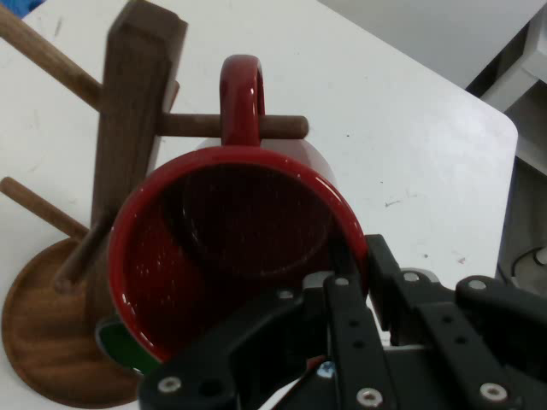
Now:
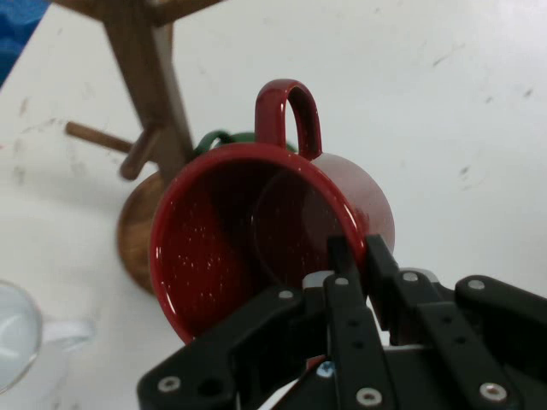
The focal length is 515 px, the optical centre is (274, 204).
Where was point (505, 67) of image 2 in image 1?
[447, 228]
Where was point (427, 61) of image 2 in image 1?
[381, 199]
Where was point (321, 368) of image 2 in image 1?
on the gripper
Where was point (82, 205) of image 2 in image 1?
out of view
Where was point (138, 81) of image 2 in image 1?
[114, 174]
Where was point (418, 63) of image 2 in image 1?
[372, 198]
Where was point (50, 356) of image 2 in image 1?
out of view
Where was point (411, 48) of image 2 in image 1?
[369, 181]
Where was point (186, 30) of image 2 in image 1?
hidden
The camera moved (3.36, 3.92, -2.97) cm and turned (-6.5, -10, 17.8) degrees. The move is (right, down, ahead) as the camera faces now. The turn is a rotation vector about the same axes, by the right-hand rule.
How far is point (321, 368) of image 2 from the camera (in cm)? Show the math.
Same point in image 1: it moves with the camera, so can't triangulate
Depth by eye ~ 11.6 cm
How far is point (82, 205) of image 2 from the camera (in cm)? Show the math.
Same point in image 1: out of view, so can't triangulate
Depth by eye ~ 50.7 cm
